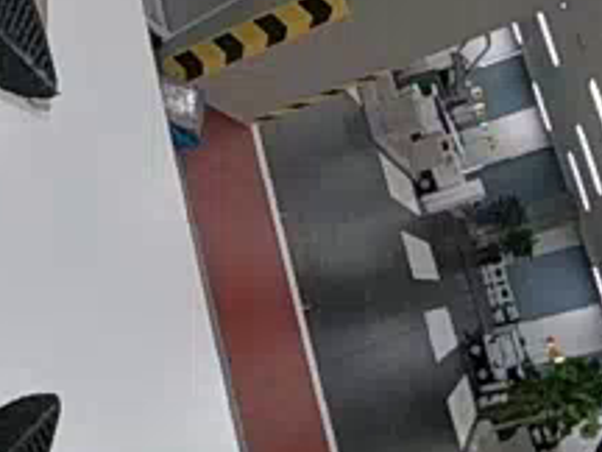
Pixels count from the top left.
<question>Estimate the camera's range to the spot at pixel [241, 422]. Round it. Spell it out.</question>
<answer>Two hundred twenty-seven centimetres.</answer>
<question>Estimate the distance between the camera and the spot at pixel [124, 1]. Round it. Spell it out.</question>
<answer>Sixty-six centimetres.</answer>
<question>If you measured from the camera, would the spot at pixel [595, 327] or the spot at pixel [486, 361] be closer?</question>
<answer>The spot at pixel [486, 361].</answer>
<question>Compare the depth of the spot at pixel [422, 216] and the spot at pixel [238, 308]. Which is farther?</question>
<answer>The spot at pixel [422, 216].</answer>
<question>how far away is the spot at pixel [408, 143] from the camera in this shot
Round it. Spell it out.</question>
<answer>Eight hundred forty centimetres.</answer>
